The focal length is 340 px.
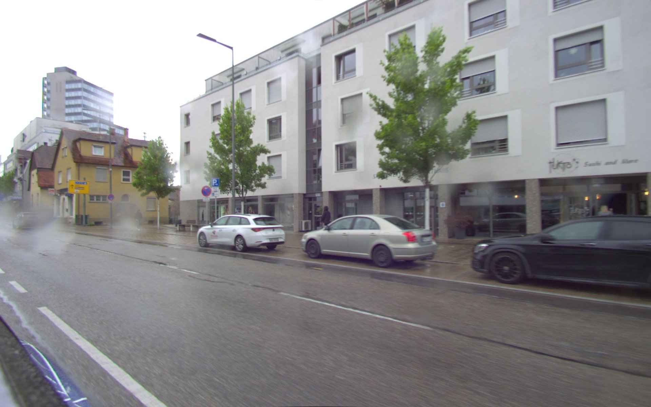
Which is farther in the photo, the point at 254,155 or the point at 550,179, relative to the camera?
the point at 254,155

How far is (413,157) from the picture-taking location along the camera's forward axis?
14507 mm

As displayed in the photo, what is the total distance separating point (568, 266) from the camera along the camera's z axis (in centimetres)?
655

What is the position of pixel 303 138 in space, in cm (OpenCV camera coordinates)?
(-125, -473, 2592)

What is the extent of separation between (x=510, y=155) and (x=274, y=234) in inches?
462

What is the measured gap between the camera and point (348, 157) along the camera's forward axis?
2577cm

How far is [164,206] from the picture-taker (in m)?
43.8

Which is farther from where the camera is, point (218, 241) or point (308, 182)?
point (308, 182)

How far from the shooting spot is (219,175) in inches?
844

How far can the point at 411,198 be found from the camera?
67.3 ft

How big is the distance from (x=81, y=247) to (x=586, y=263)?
688 inches

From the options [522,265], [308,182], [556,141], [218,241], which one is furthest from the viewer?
[308,182]

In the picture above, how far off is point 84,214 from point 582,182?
43603mm

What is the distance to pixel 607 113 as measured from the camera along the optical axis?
13.9m

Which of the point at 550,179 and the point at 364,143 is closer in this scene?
the point at 550,179

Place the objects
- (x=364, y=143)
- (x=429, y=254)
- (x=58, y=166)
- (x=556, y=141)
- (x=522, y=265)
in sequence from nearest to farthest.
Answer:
(x=522, y=265), (x=429, y=254), (x=556, y=141), (x=364, y=143), (x=58, y=166)

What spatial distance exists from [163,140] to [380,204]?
72.3 feet

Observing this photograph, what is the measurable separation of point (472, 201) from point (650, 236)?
53.1ft

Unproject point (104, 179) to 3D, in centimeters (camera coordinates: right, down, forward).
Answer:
(-2465, -248, 3863)

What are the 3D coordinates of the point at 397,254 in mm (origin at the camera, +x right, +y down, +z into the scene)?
(2075, 1347, 9050)

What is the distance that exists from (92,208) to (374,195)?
33.2 meters

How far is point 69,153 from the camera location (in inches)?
1496

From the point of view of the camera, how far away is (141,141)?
151 feet
